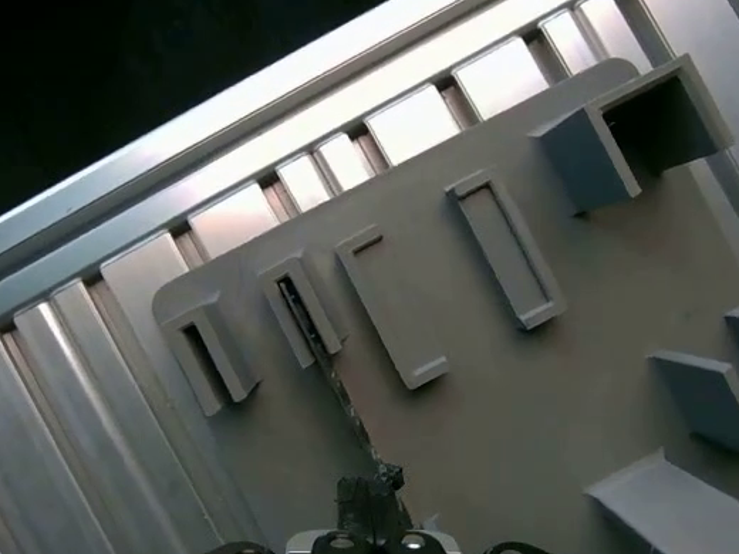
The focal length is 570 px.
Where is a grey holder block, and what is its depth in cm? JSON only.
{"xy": [515, 257], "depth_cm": 20.3}
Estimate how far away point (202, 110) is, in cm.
22.0
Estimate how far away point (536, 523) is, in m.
0.211
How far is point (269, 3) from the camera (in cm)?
107.1
